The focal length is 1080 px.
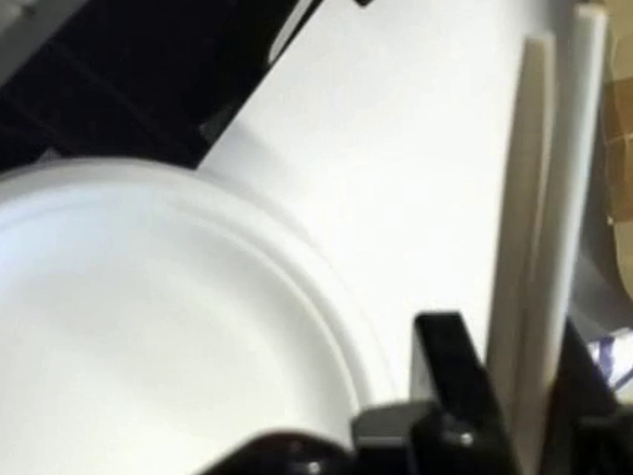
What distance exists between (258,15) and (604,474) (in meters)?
0.224

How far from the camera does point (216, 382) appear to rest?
0.292 meters

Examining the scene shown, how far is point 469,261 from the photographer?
335 millimetres

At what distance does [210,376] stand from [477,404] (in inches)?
6.47

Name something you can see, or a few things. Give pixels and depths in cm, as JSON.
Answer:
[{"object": "chopsticks", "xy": [570, 176], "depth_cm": 14.8}]

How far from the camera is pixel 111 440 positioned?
279mm

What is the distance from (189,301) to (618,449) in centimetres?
18.4

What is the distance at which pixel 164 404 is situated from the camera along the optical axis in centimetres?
28.6

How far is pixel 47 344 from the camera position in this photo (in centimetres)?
27.9

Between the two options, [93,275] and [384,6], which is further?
[384,6]

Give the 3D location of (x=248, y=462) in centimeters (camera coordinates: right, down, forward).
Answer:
(-0.8, 2.5, 11.9)

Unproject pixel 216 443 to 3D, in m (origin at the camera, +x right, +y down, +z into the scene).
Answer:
(-0.027, 0.055, 0.288)

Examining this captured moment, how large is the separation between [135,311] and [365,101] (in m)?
0.103

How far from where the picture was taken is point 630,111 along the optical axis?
34.0 centimetres

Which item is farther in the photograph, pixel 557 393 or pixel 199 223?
pixel 199 223

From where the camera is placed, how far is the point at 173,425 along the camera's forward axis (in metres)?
0.285

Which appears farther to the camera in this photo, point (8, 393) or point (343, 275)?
point (343, 275)

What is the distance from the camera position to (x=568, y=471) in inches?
5.53
